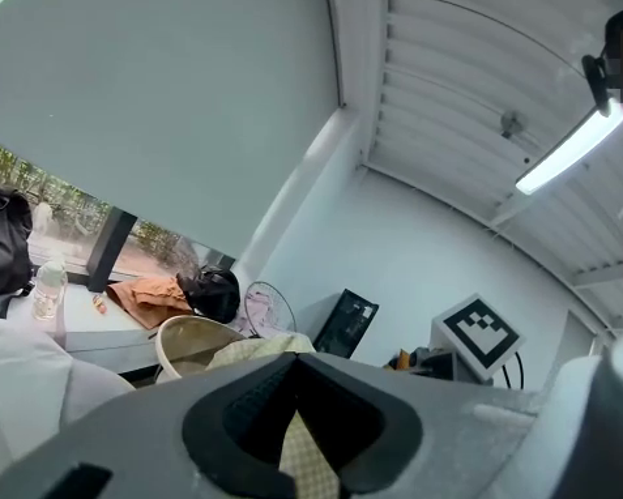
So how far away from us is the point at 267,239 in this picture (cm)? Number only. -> 152.5
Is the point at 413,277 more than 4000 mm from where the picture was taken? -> No
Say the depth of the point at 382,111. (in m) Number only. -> 1.955
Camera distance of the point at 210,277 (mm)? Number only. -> 1119
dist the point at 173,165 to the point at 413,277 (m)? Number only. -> 2.538
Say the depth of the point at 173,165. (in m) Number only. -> 0.677
